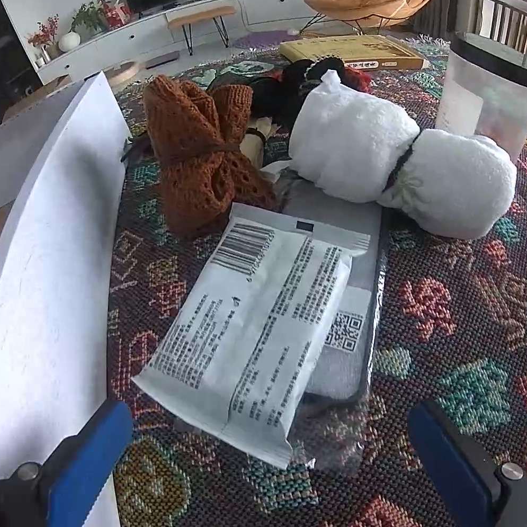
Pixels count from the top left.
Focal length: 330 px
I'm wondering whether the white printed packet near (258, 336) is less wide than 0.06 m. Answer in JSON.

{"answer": false}

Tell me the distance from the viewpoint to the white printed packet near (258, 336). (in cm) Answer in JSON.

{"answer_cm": 16.5}

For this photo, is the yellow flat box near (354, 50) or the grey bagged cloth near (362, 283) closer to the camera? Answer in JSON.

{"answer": "grey bagged cloth"}

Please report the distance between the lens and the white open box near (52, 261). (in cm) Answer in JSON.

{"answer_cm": 16.6}

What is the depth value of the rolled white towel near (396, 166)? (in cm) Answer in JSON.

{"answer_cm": 18.8}

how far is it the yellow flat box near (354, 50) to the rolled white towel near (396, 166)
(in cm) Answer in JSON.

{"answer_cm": 34.4}

